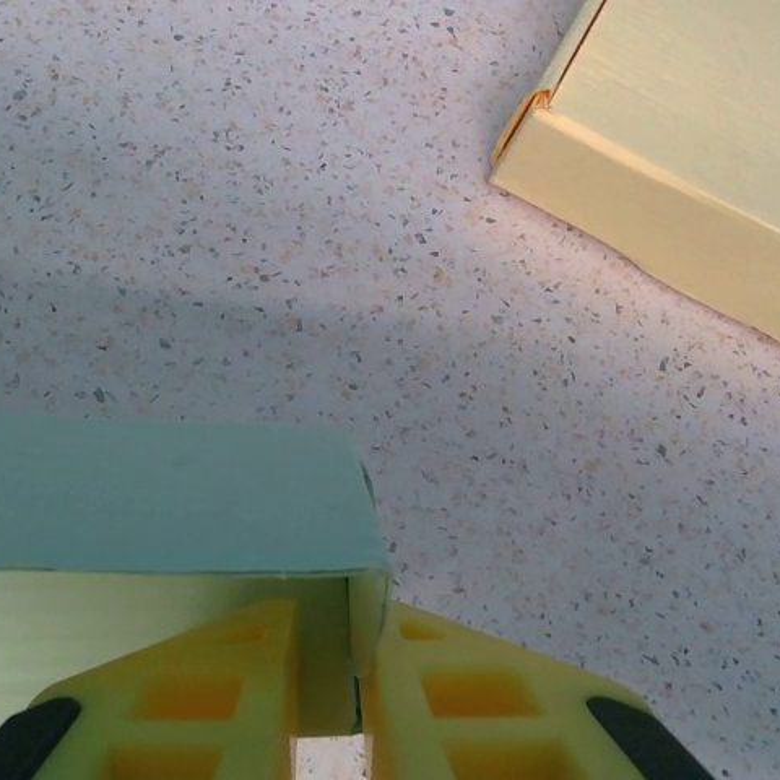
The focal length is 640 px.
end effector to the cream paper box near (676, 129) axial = 15.3 cm
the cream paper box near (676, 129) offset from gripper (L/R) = right by 11.4 cm
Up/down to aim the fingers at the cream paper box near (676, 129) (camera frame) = up
